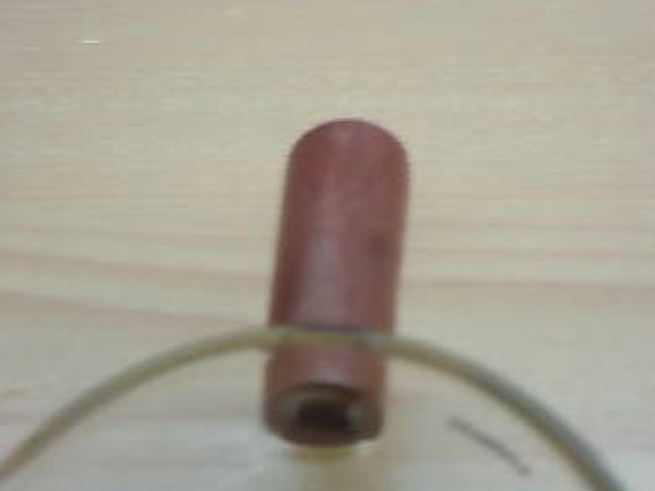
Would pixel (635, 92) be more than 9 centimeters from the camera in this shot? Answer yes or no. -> Yes
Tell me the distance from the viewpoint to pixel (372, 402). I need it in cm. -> 13.6 centimeters
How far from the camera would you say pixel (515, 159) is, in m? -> 0.187 meters
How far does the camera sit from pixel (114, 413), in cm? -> 14.2 centimeters
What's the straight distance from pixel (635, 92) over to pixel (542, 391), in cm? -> 9.5 centimeters
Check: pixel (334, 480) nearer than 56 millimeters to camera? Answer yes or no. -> No
